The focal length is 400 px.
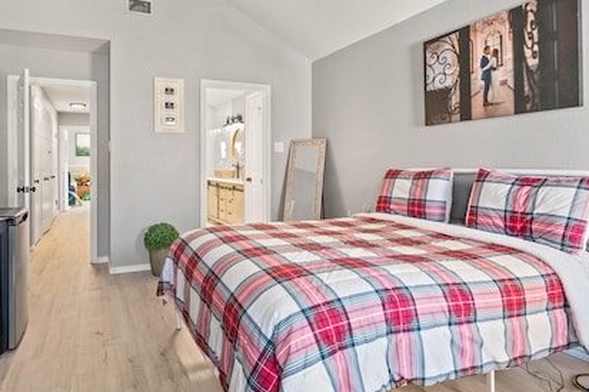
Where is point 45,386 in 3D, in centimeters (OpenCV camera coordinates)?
(-127, 97, 196)

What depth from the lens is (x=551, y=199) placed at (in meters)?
2.37

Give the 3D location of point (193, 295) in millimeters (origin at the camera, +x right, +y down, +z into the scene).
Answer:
(-520, 499, 2024)

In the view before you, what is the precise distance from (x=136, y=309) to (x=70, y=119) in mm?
7607

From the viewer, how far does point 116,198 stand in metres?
3.89

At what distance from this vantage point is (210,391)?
81.1 inches

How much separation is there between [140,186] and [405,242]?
281cm

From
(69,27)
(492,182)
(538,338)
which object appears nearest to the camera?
(538,338)

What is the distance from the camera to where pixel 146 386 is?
6.69ft

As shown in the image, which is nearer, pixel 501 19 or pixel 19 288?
pixel 19 288

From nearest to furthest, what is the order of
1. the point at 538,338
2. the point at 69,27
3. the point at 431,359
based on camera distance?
1. the point at 431,359
2. the point at 538,338
3. the point at 69,27

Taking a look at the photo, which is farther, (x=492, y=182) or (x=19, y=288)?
(x=492, y=182)

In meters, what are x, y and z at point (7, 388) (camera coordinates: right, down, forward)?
(-1.44, 0.97, 1.91)

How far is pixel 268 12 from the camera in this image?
4.26 meters

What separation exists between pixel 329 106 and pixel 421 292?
11.2 feet

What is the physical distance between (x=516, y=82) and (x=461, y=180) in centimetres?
74

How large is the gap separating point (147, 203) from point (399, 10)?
304 centimetres

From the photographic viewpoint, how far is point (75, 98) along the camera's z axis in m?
6.42

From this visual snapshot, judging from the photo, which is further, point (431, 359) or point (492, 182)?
point (492, 182)

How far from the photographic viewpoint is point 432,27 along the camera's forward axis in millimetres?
3468

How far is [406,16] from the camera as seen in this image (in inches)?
144

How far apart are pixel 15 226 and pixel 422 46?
3.40 metres

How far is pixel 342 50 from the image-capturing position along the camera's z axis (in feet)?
14.7
